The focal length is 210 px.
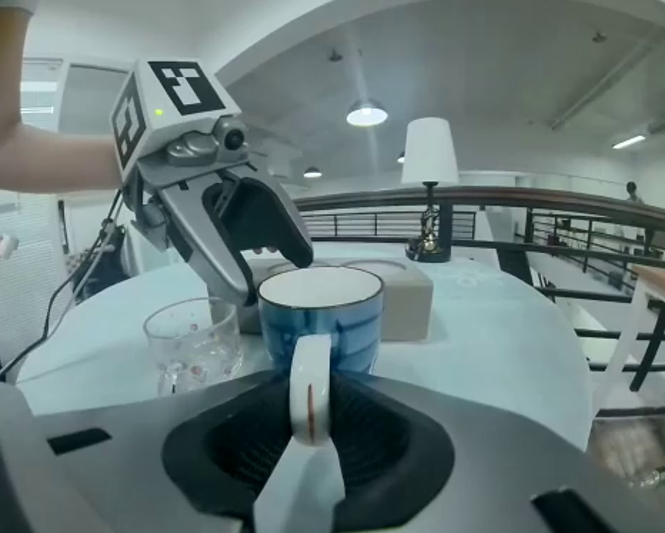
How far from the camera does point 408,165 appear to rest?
53.4cm

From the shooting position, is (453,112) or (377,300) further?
(453,112)

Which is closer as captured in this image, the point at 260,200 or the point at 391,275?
the point at 260,200

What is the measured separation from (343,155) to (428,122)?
18.722 ft

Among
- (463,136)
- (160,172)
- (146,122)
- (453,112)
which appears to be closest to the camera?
(146,122)

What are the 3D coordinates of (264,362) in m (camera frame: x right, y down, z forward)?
(-0.064, 0.092, 0.189)

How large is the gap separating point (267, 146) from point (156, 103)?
5.19 meters

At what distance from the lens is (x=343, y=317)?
0.351 feet

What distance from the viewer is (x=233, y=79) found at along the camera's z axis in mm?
1338

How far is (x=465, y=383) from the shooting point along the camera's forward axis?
15.2cm

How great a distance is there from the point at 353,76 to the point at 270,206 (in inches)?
152.74

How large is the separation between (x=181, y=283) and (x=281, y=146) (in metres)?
5.10

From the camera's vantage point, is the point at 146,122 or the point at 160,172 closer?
the point at 146,122

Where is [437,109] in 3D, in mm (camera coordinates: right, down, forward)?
(2188, -3179, 3640)

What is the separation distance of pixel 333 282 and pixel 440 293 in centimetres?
26.9

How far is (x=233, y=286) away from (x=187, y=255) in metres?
0.04

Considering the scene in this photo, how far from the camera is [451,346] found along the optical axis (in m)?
0.20

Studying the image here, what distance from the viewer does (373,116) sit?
2307 mm

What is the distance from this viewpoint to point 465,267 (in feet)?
1.58

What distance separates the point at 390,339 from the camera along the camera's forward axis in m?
0.21

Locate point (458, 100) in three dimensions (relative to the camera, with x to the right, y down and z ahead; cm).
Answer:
(248.6, -316.1, 326.7)

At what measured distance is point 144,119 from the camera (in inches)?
3.37

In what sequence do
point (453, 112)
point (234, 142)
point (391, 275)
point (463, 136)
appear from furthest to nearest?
point (463, 136) → point (453, 112) → point (391, 275) → point (234, 142)
